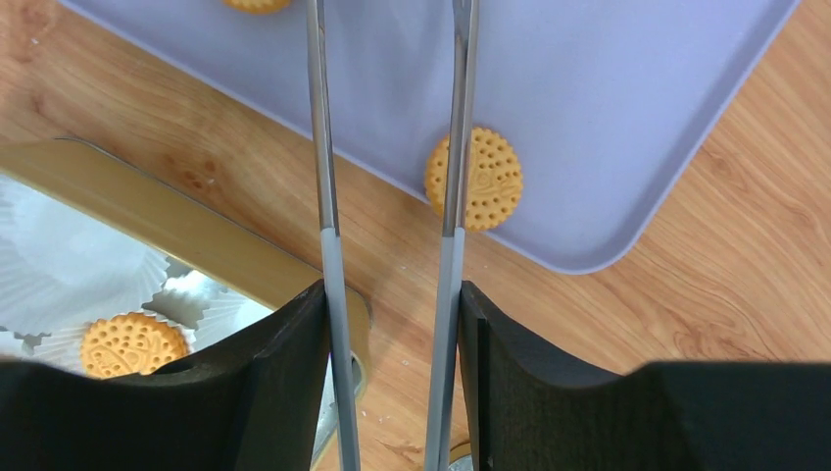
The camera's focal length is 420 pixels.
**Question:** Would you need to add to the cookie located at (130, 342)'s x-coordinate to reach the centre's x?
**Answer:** Yes.

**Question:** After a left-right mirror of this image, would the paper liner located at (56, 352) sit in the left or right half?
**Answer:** Right.

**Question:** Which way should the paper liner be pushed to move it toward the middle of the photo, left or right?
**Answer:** Right.

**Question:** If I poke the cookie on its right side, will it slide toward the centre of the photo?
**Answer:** No.

